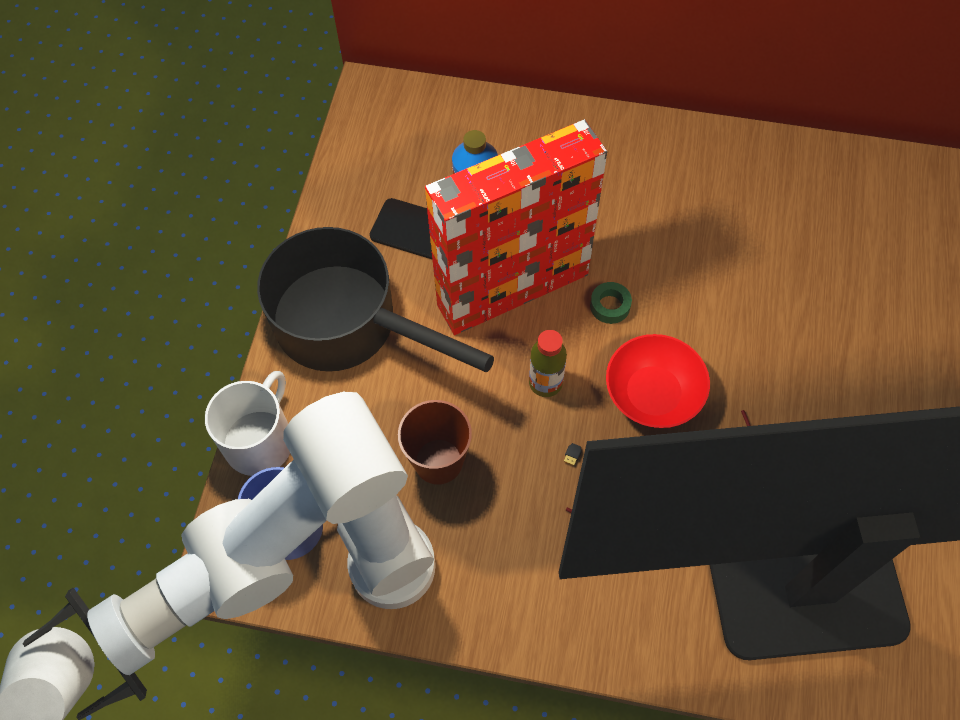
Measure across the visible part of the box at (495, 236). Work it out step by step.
True size ≈ 22.2 cm
Opposite edges: (433, 263), (600, 193)
Size in pixels = √((600 - 433)² + (263 - 193)²) = 181 px
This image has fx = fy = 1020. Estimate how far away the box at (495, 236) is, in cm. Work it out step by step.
Depth = focal length · true size / size in pixels = 1020 · 22.2 / 181 = 125.1 cm
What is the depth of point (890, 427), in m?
0.766
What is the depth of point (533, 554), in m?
1.250
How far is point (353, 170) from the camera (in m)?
1.510
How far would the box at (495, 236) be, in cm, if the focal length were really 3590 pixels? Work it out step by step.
Depth = focal length · true size / size in pixels = 3590 · 22.2 / 181 = 440.3 cm
